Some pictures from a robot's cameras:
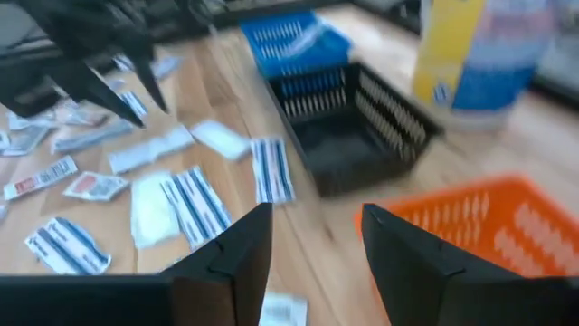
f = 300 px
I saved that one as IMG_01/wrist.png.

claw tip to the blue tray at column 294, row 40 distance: 0.411 m.
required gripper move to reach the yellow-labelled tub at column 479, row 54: 0.151 m to the right, then 0.056 m up, then 0.173 m forward.
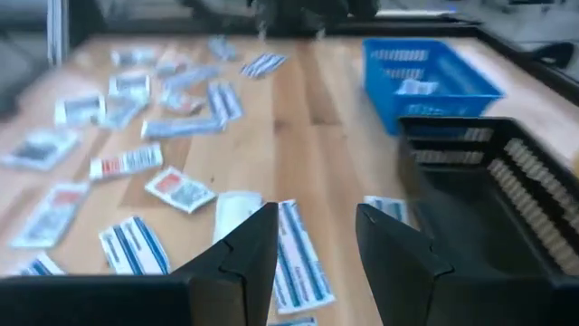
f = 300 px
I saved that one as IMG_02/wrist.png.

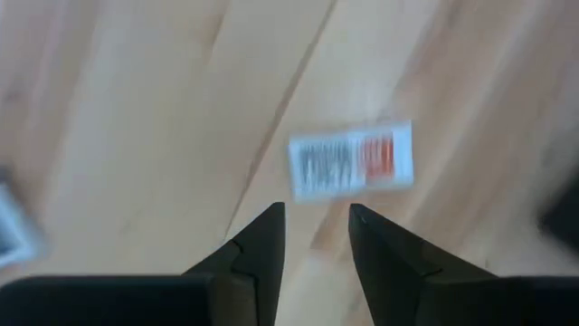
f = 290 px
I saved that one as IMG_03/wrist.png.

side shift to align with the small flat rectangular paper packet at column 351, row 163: 0.021 m to the right.
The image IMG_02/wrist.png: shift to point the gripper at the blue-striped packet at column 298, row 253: 0.005 m to the left, then 0.080 m down.
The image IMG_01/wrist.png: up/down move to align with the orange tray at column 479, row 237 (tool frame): 0.061 m down.
